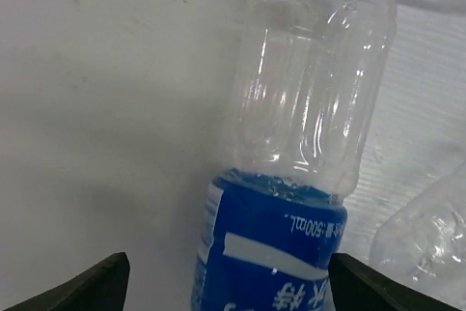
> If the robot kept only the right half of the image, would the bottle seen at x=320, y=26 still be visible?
Yes
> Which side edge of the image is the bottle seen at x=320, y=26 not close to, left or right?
Left
